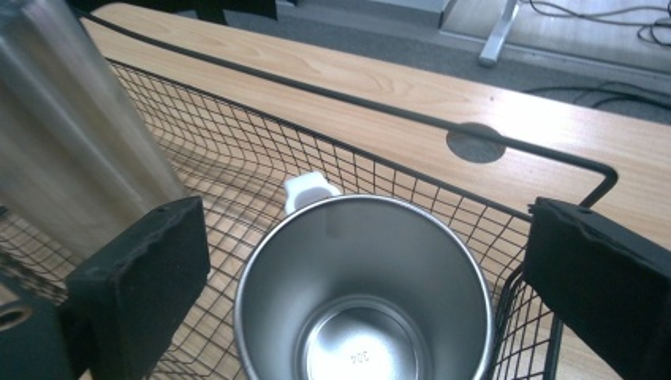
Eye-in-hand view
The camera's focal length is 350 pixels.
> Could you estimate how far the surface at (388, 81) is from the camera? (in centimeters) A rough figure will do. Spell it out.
Thirty-six centimetres.
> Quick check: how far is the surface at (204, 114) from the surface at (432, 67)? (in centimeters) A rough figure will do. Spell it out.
One hundred thirty-three centimetres.
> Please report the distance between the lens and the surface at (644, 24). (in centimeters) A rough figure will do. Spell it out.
One hundred sixty centimetres.
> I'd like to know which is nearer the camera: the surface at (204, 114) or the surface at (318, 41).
The surface at (204, 114).
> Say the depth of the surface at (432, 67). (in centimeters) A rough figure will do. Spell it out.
One hundred forty-six centimetres.
